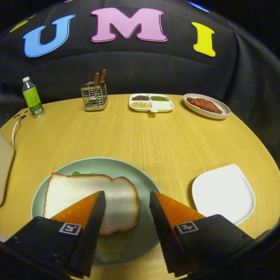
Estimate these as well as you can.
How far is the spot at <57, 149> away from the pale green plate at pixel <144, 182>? 0.222 m
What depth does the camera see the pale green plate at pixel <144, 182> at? 0.191 m
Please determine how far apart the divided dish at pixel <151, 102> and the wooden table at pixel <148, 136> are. 0.178 m
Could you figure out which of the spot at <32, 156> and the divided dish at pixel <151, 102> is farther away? The divided dish at pixel <151, 102>
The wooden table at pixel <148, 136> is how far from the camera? 0.312 m
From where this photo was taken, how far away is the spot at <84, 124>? 0.348 m
